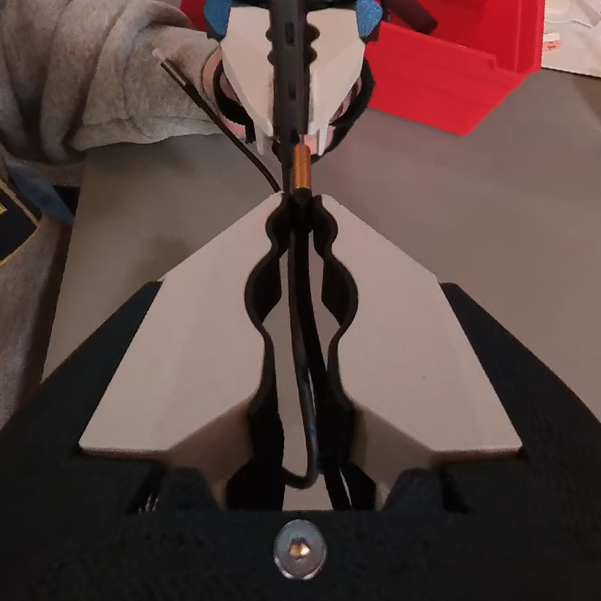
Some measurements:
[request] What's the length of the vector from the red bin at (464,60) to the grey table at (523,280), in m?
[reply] 0.188 m
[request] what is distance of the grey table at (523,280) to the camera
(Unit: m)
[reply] 0.382 m
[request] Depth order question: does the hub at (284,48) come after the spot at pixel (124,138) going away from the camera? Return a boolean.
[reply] false
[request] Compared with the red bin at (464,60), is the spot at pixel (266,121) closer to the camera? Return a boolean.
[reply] true
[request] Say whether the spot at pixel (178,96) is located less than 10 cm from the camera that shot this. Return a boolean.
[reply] false
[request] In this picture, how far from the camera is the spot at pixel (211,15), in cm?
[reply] 20.3 cm
